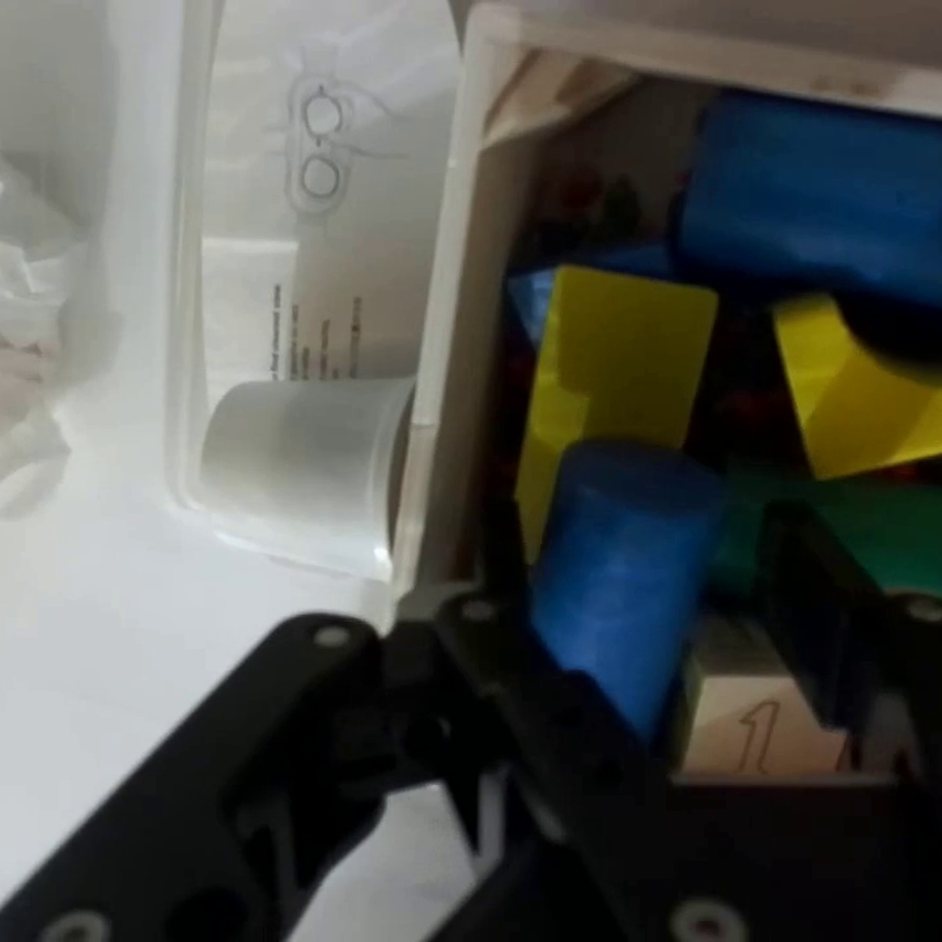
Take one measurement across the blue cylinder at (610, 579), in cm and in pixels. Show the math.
Physical span ≈ 2.8 cm
Edge pixels: (539, 558), (696, 606)
Span in the image = √((696 − 539)² + (606 − 558)²) = 164 px
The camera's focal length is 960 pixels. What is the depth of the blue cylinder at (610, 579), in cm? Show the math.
Distance = focal length × physical span ÷ span in the image = 960 × 2.8 ÷ 164 = 16.4 cm
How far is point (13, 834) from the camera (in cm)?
31.3
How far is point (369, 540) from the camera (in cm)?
18.5
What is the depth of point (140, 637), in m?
0.274
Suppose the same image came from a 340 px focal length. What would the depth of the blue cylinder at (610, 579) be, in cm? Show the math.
Distance = focal length × physical span ÷ span in the image = 340 × 2.8 ÷ 164 = 5.8 cm
